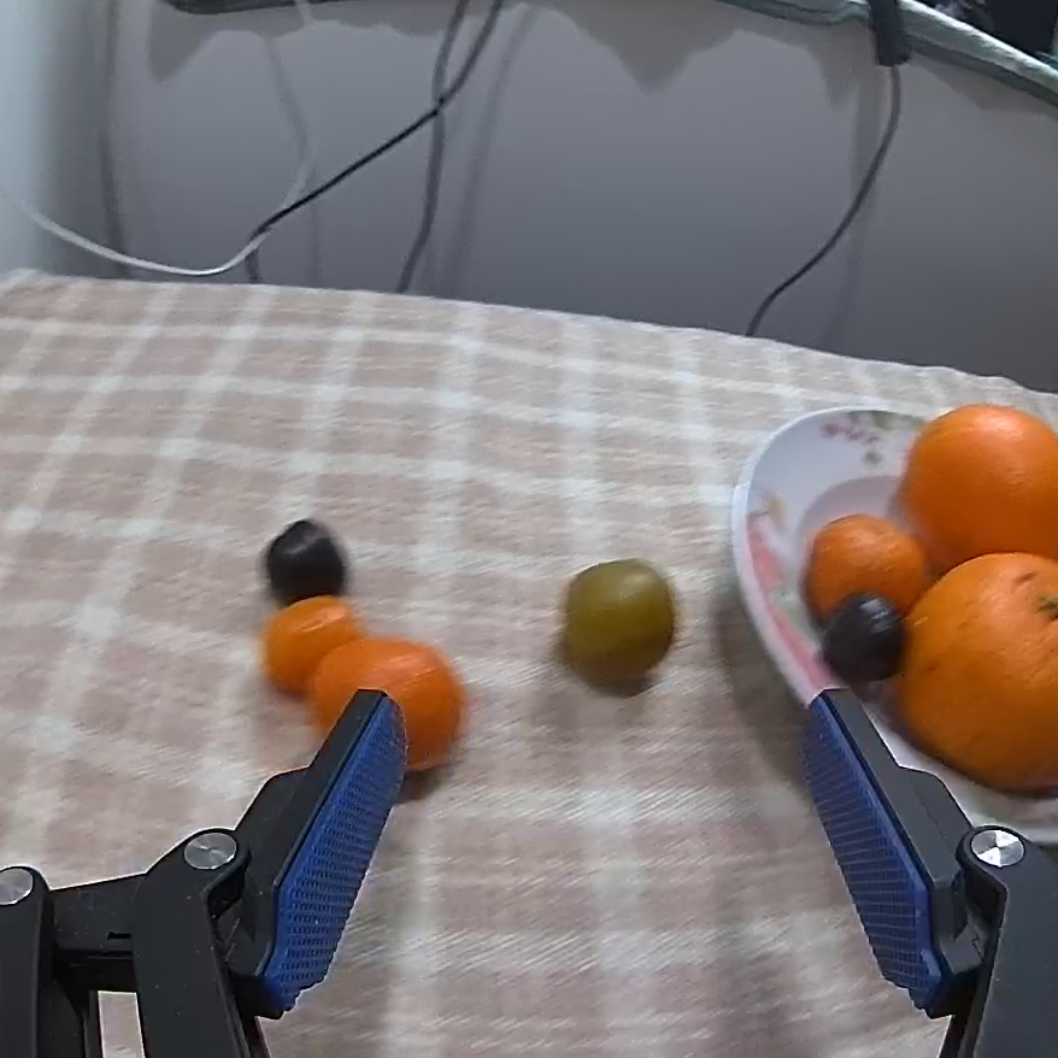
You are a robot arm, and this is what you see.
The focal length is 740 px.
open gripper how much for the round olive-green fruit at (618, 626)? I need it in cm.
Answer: Approximately 3.1 cm
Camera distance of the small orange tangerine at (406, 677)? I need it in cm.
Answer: Approximately 16.0 cm
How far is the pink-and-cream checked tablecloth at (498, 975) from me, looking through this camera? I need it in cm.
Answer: Approximately 13.8 cm
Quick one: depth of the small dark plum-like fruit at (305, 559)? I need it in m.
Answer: Approximately 0.193 m
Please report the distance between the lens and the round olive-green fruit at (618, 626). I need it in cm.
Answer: Approximately 19.0 cm
